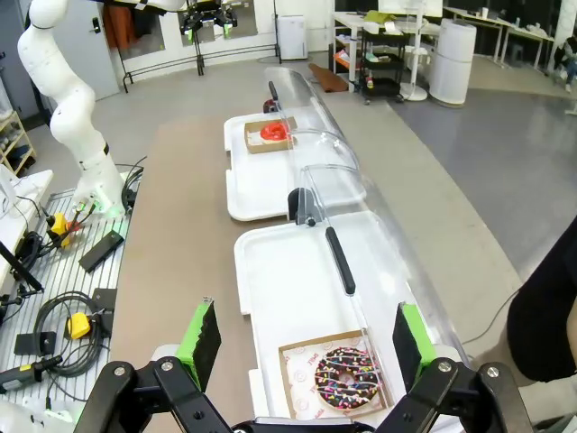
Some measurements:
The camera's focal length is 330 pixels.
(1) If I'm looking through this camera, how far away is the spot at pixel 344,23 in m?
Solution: I'd estimate 2.77 m.
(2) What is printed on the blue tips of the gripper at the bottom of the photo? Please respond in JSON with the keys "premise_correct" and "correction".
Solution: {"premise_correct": false, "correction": "The gripper tips are green and black, not blue."}
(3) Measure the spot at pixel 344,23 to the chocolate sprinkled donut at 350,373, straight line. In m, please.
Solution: Roughly 3.25 m in a straight line.
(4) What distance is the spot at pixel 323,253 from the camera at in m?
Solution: The spot at pixel 323,253 sits about 0.61 m away.
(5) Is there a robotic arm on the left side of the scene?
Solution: Yes, a white one.
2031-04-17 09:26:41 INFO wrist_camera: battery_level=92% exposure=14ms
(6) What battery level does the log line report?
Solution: The log line reports a battery level of 92%.
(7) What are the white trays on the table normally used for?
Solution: Trays of this kind are normally used for holding, carrying or serving items.
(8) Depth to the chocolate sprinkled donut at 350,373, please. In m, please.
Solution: The depth is 0.42 m.
